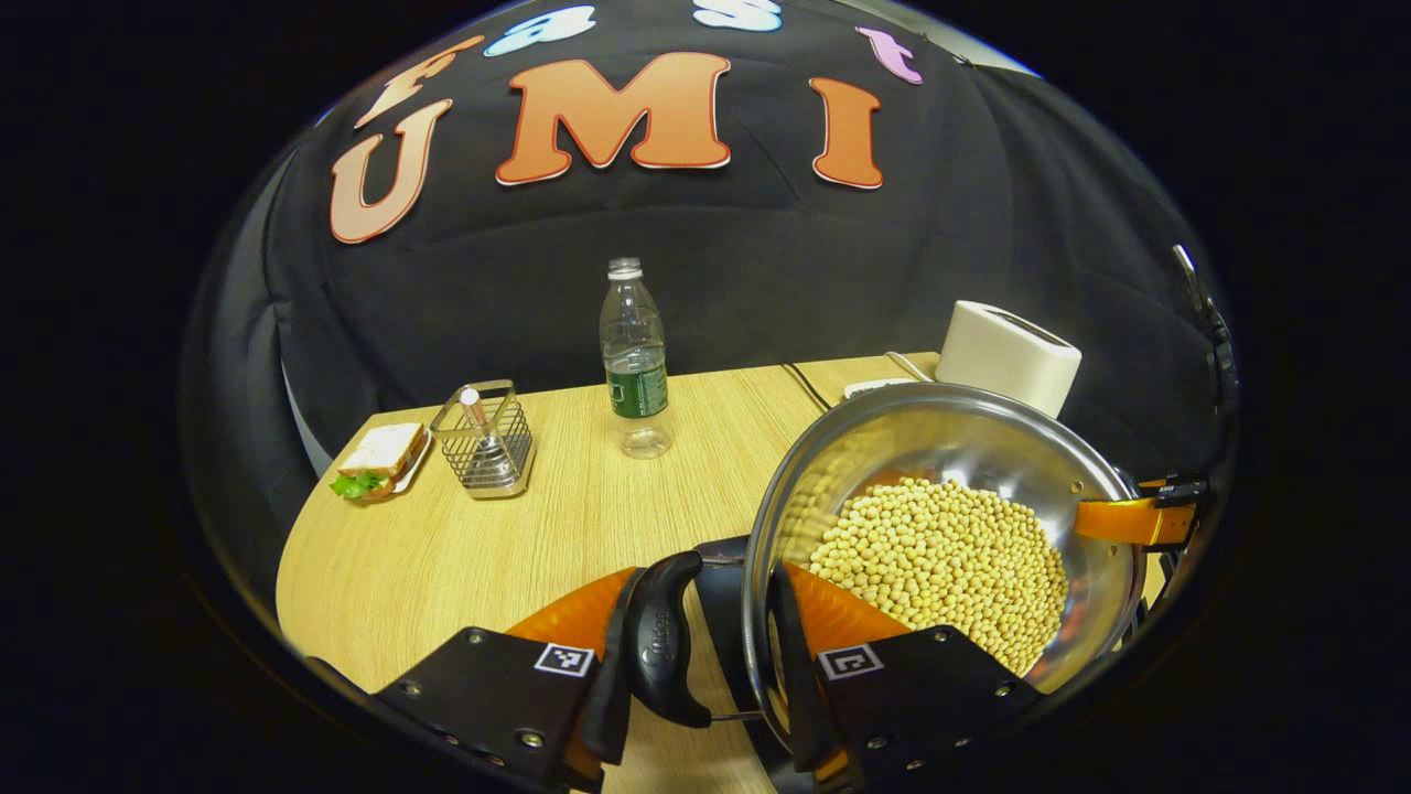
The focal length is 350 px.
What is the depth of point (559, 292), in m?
0.52
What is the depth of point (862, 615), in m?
0.08
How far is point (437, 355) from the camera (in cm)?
53.8
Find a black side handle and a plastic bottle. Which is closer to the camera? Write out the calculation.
Black side handle: pixel (658, 632), depth ≈ 8.7 cm
Plastic bottle: pixel (629, 321), depth ≈ 31.3 cm
Depths: 8.7 < 31.3
Closer to the camera: black side handle
